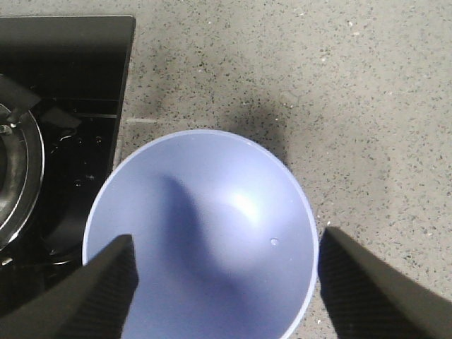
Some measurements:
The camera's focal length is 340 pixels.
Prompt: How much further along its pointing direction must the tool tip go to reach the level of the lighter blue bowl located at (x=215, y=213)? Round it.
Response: That'd be 0.15 meters.

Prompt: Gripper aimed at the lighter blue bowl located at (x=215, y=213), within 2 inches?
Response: nope

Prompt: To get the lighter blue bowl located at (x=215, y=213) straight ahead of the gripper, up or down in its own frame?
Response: It's down in the gripper's frame.

